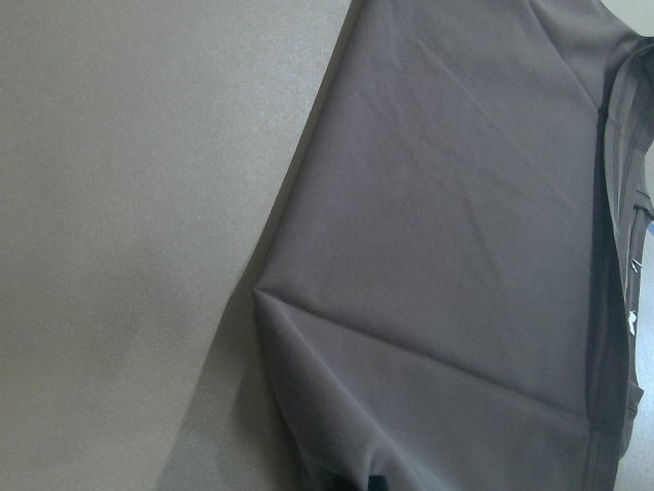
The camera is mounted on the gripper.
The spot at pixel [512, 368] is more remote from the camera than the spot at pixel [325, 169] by 3.1 inches.
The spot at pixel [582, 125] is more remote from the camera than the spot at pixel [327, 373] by 8.1 inches.
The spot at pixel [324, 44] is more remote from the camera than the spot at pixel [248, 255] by 1.4 inches.
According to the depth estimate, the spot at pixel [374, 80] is 10.0 inches from the camera.
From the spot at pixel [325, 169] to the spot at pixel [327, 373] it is 3.8 inches.
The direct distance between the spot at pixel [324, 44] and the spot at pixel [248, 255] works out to 4.5 inches.
